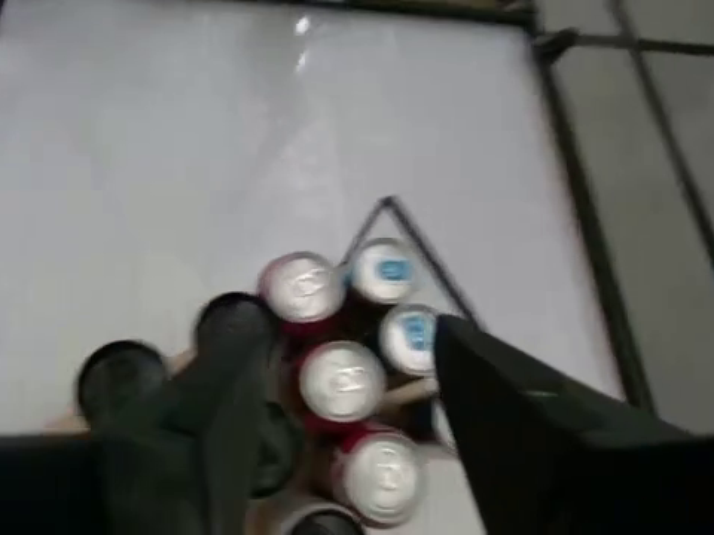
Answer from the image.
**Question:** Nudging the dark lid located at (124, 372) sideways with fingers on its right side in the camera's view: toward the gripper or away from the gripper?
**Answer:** away from the gripper

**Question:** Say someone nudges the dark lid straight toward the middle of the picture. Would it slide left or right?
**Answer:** right

